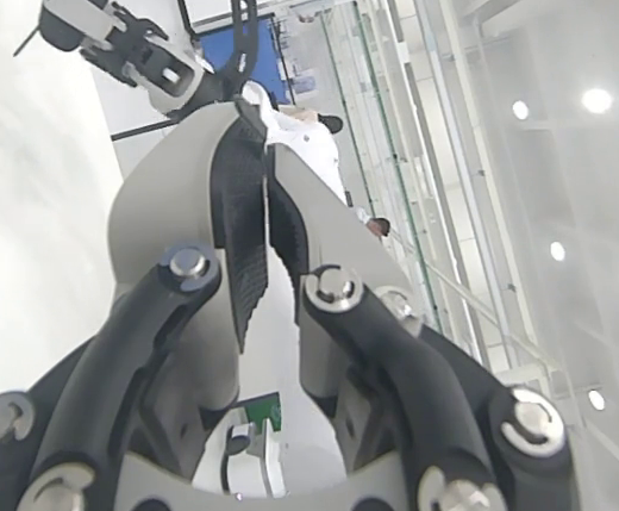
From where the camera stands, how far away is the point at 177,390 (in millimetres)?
93

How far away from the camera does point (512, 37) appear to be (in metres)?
4.515

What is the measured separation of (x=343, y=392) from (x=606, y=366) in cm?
523.4

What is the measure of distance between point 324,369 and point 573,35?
179.67 inches

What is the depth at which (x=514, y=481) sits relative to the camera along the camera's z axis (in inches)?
2.83

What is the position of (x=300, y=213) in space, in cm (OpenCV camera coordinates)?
(-0.2, -0.9, 10.9)

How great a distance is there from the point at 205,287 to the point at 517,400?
48 millimetres

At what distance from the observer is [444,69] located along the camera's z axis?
514.1 centimetres

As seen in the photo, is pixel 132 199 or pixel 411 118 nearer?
pixel 132 199

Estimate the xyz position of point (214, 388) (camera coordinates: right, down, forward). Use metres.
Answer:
(-0.017, 0.023, 0.102)

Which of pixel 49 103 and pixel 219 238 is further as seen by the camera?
pixel 49 103

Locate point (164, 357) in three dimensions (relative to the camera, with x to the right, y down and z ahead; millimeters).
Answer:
(-23, 15, 86)

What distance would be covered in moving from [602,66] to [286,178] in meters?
4.321

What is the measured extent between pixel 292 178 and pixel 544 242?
17.324 feet

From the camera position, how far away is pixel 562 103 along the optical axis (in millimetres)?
4202

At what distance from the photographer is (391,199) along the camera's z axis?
5566mm

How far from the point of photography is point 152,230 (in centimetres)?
10.5

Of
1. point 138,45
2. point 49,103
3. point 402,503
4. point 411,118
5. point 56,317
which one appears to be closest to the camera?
point 402,503

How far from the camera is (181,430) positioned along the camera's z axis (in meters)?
0.094

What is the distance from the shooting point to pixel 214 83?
394 millimetres

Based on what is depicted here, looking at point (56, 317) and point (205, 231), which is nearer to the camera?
point (205, 231)

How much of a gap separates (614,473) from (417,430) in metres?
5.577

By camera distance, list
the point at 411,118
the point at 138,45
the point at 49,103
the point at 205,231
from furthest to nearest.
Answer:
the point at 411,118 → the point at 49,103 → the point at 138,45 → the point at 205,231
